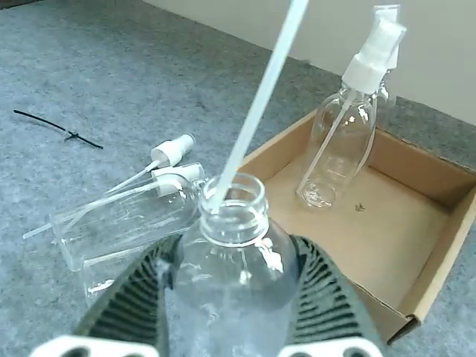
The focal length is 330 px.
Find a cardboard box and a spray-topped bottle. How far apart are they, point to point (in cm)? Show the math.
Cardboard box: at (394, 233), depth: about 26.8 cm
Spray-topped bottle: at (341, 137), depth: about 23.7 cm
Offset in the image plane: about 8.9 cm
Depth offset = 26.8 - 23.7 = 3.1 cm
Distance = sqrt(offset in the image plane^2 + depth offset^2) = sqrt(8.9^2 + 3.1^2) = 9.4 cm
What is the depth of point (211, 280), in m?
0.103
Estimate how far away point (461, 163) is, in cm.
34.3
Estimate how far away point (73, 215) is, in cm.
25.7
